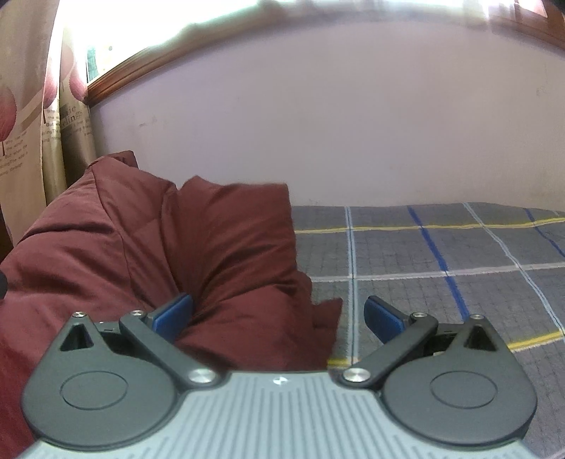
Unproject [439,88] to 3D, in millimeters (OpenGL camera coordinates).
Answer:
(262, 266, -337)

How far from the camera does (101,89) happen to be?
0.44 meters

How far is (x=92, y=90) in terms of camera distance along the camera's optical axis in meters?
0.44

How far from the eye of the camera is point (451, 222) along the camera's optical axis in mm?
339

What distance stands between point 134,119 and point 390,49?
0.56 metres

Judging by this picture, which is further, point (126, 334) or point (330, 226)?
point (330, 226)

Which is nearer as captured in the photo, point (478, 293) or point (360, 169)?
point (478, 293)

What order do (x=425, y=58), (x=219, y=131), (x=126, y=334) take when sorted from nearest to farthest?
(x=126, y=334) < (x=425, y=58) < (x=219, y=131)

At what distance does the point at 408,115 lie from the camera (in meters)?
0.38

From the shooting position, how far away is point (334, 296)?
9.91 inches

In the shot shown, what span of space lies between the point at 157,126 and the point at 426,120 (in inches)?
21.39

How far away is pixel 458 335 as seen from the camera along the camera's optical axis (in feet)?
0.23

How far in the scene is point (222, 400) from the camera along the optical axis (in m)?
0.05

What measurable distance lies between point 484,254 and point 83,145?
80.7 cm

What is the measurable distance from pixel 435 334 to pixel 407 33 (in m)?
0.48

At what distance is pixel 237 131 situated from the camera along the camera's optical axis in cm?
46.1

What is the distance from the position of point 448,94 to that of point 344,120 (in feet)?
0.66

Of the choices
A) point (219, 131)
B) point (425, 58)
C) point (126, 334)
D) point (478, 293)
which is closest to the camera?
point (126, 334)

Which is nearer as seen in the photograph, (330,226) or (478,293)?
(478,293)

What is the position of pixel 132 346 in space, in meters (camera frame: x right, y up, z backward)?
(-0.051, -0.034, -0.071)

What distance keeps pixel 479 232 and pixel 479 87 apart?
27.0 centimetres

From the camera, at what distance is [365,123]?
402 mm

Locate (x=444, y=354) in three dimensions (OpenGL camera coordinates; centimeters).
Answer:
(4.6, -3.2, -6.1)
